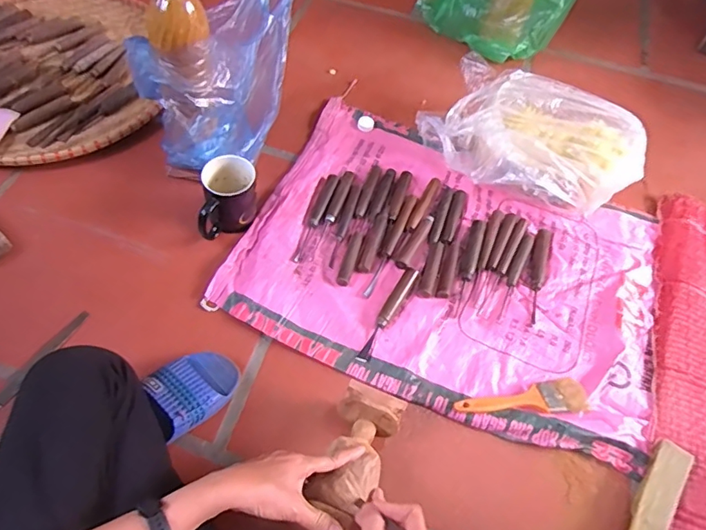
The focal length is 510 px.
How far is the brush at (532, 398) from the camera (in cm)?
67.7
